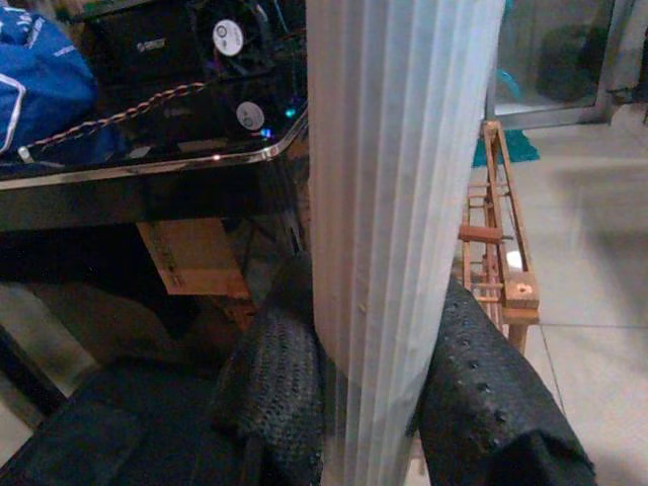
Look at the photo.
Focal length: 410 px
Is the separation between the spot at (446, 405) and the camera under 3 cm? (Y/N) N
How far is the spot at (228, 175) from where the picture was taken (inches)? Around 15.8 in
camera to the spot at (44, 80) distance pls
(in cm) Around 57.8 cm
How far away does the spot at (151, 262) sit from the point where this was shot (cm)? Around 67.5 cm
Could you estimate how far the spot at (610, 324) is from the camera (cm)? Around 97.6 cm
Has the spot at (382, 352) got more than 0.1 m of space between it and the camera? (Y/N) N
